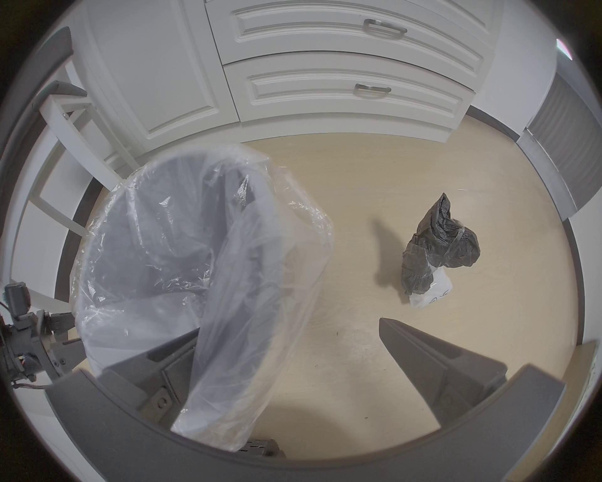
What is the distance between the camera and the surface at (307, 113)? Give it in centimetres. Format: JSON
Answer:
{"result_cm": 42.5}
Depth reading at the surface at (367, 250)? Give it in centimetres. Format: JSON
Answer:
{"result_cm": 32.9}
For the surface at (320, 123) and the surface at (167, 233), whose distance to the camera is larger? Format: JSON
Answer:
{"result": "surface at (320, 123)"}
